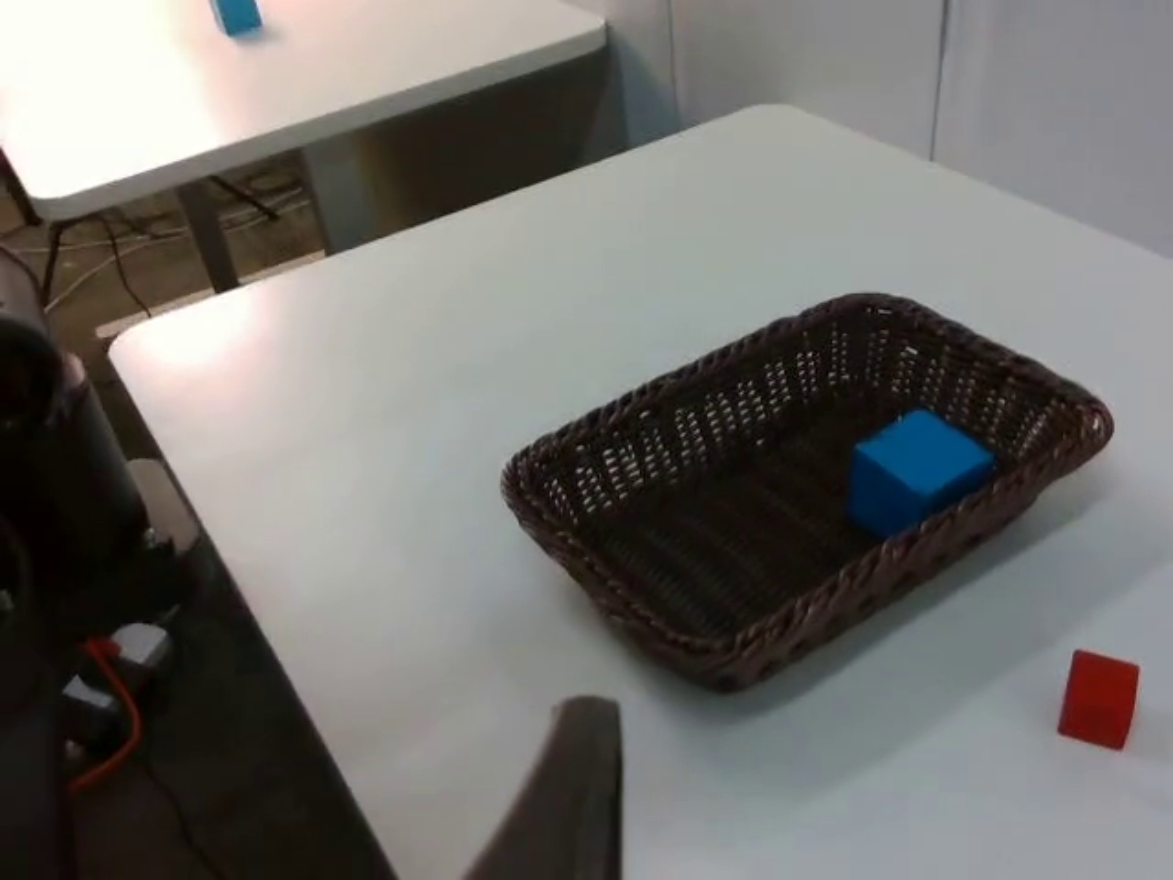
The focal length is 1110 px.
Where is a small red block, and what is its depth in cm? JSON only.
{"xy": [1102, 682], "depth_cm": 50.4}
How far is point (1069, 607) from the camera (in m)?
0.578
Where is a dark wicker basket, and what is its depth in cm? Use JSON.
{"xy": [690, 499], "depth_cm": 65.5}
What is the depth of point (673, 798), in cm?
51.2
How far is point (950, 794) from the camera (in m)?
0.499
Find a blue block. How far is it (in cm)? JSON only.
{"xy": [919, 466], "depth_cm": 57.5}
